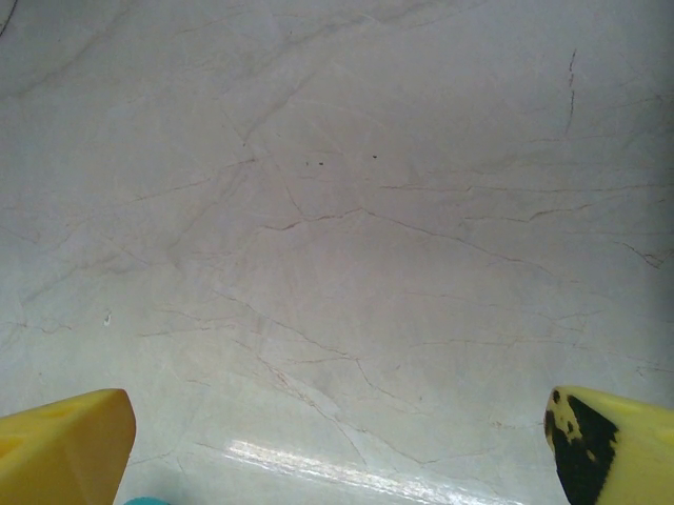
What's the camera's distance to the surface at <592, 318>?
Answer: I'd estimate 0.194 m.
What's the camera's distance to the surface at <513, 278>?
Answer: I'd estimate 0.209 m.
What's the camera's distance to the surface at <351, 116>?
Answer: I'd estimate 0.251 m.
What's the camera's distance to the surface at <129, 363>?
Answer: I'd estimate 0.289 m.
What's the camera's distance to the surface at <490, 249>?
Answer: I'd estimate 0.214 m.
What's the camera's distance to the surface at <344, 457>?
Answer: I'd estimate 0.228 m.
